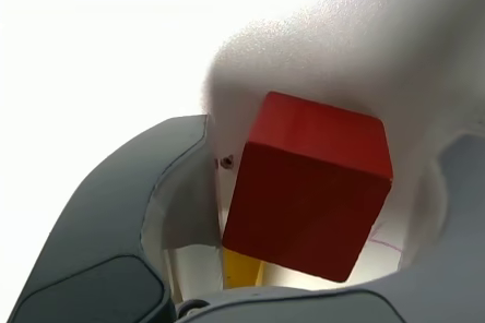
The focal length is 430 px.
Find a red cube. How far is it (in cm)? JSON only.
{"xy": [308, 184], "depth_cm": 11.2}
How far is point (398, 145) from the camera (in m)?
0.14
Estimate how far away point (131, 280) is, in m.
0.07
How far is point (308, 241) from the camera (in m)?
0.12
